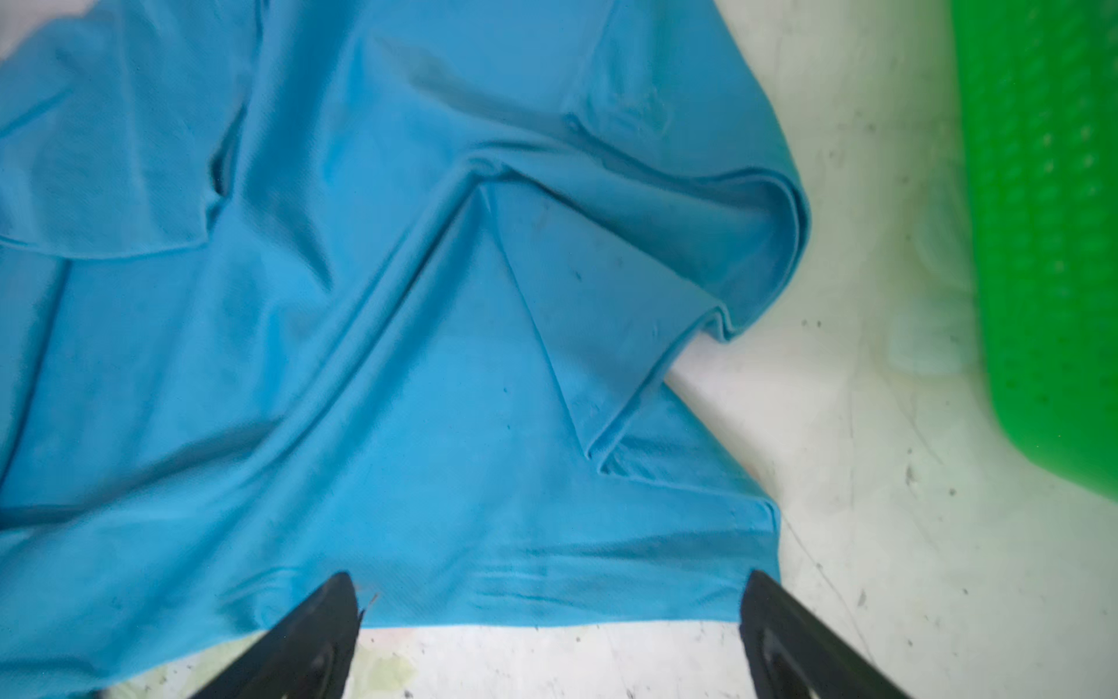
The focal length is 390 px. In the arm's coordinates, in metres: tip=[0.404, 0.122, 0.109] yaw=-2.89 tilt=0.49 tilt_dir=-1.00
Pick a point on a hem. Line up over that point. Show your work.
Hem: pixel (592, 452)
Where the gripper would land: (576, 483)
Error right in the image ≈ 0.008 m
Error up in the image ≈ 0.015 m
Image right, in the arm's axes = (cos(yaw), sin(yaw)) = (cos(-2.89), sin(-2.89)) = (-0.969, -0.249)
Image up, in the arm's axes = (-sin(yaw), cos(yaw)) = (0.249, -0.969)
Move = error right · image right + error up · image up = 0.008 · (-0.969, -0.249) + 0.015 · (0.249, -0.969) = (-0.004, -0.017) m
New position = tip + move = (0.404, 0.122) + (-0.004, -0.017) = (0.400, 0.105) m
Distance to move = √((-0.004)² + (-0.017)²) = 0.017 m
Lined up before the move (within 0.02 m)? 0.017 < 0.02, so yes
